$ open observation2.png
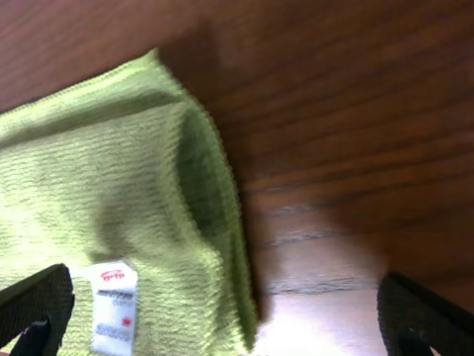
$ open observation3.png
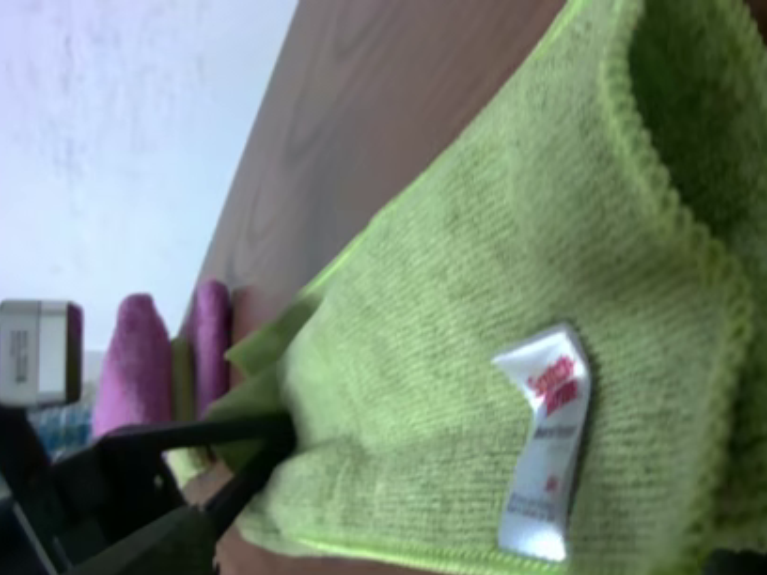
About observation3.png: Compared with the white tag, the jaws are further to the left in the image.
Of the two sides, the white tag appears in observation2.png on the left.
